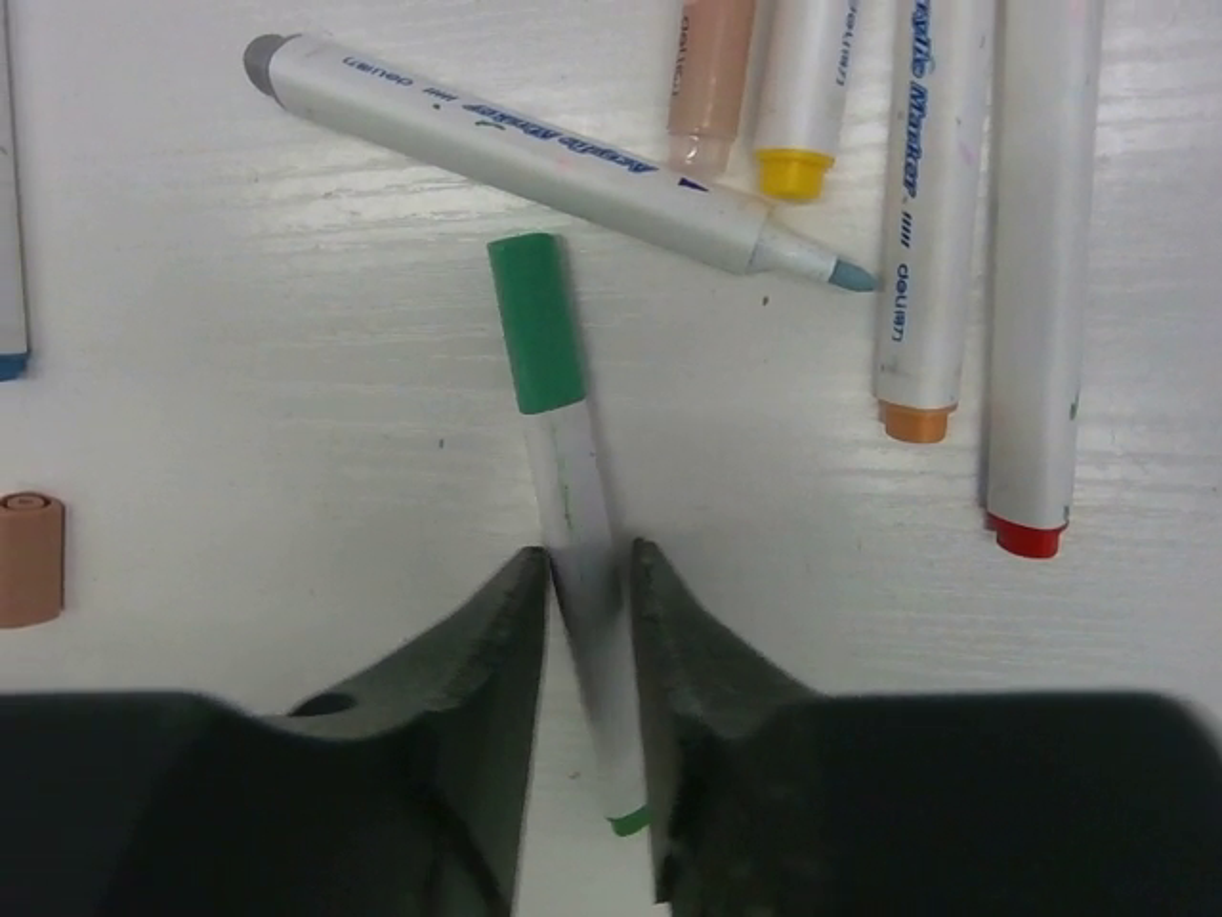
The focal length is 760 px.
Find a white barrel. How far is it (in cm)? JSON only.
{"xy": [1054, 37], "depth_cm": 10.6}
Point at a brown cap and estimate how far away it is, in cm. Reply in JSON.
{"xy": [31, 516], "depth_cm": 16.9}
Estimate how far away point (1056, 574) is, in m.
0.136
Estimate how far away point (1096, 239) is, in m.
0.118
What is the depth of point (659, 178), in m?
0.123
